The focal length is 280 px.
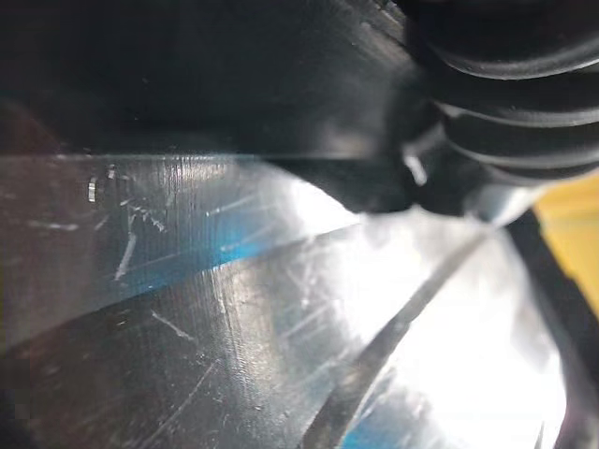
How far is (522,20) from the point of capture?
0.05 m

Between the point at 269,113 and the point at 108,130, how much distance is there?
0.103 ft

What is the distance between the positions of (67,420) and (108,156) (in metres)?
0.04

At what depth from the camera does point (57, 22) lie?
4.6 cm

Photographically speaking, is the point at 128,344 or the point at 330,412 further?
the point at 330,412

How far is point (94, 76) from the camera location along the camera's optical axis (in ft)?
0.17

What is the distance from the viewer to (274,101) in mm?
62

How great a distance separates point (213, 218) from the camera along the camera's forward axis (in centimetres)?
6.9

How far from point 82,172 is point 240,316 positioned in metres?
0.04

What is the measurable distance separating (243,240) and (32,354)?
0.04 metres

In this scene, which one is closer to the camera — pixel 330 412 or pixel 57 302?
pixel 57 302

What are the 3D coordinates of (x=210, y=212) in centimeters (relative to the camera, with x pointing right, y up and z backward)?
(-2.4, 0.5, -6.8)

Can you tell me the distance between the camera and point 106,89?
1.81 inches

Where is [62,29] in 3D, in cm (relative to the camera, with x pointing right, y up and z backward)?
(-4.0, 3.3, -4.6)

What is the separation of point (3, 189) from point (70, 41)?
0.091 ft

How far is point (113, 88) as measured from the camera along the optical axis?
4.6 cm

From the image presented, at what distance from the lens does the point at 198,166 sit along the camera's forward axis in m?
0.07

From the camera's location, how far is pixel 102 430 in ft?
0.15

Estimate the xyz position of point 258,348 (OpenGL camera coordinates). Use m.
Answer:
(-0.013, -0.029, -0.072)
